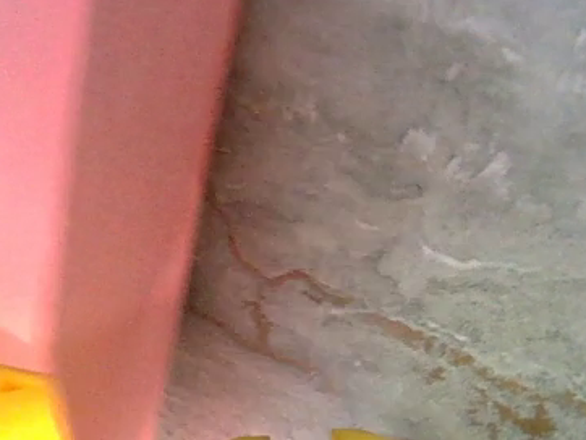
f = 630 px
Please tell me the depth of the spot at <411, 426> as seen from the camera. Give it in meters.
0.096 meters.
Please tell me the depth of the spot at <488, 256> as seen from the camera. Give it in meters.
0.083 meters.
Please tell me the depth of the spot at <374, 275> as seen from the camera. Give it in meters.
0.096 meters.
Please tell me the depth of the spot at <502, 70> as seen from the camera. Give it in meters.
0.077 meters.
Please tell me the depth of the spot at <279, 224> as seen from the camera. Give it in meters.
0.109 meters.
Please tell me the depth of the spot at <580, 199> as seen from the camera. Give it in meters.
0.073 meters.
The spot at <366, 154> is how far from the camera? Give it in meters.
0.093 meters.
Could you tell me how far apart the spot at <488, 256> and the spot at <411, 426> really are? Give it in meters.
0.031 meters.
